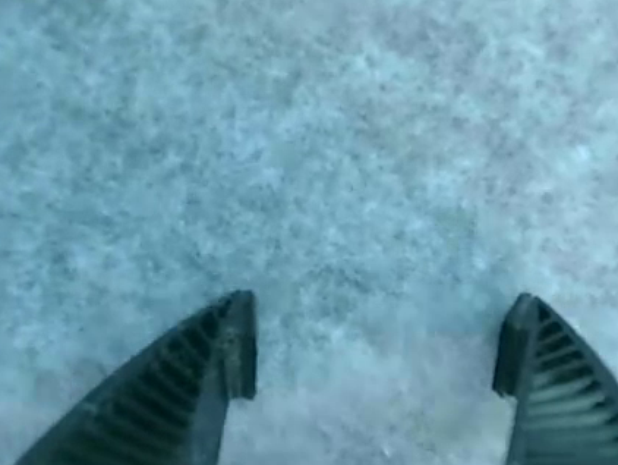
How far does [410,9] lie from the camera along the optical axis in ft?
0.37

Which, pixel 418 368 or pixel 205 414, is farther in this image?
pixel 418 368

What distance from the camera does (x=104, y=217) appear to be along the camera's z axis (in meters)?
0.12

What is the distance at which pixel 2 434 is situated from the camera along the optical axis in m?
0.12

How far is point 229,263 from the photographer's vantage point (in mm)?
118

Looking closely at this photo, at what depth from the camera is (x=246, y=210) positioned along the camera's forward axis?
116 millimetres

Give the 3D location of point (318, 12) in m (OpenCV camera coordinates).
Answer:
(0.002, -0.038, 0.111)

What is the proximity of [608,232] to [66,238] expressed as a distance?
9.7cm

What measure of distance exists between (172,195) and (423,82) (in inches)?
1.90

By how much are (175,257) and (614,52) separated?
86 mm

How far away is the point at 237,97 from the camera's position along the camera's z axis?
11.3 cm

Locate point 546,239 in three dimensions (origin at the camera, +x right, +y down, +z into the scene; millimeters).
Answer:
(43, 1, 121)

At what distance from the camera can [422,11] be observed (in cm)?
11.2

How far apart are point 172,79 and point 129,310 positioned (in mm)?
41

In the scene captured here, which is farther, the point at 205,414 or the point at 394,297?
the point at 394,297

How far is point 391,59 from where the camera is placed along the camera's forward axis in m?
0.11

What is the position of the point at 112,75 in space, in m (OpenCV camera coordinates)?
(-0.033, -0.026, 0.110)

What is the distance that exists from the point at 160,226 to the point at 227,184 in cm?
1.4

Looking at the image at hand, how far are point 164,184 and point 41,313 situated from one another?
3.1 cm

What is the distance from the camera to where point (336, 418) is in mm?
124
